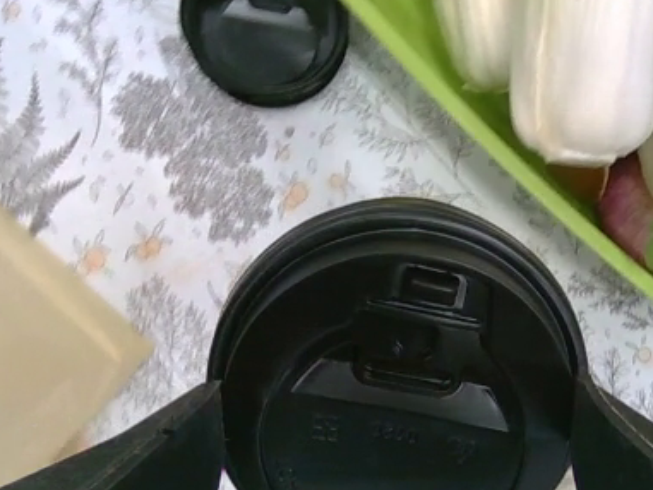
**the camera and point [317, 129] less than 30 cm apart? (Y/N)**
N

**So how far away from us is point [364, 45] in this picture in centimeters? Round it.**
I'd estimate 43 cm.

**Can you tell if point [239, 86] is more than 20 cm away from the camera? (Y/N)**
Y

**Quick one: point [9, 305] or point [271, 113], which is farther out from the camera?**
It would be point [271, 113].

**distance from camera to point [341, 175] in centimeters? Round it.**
42 cm from the camera.

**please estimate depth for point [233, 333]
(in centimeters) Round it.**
Maybe 15 cm.

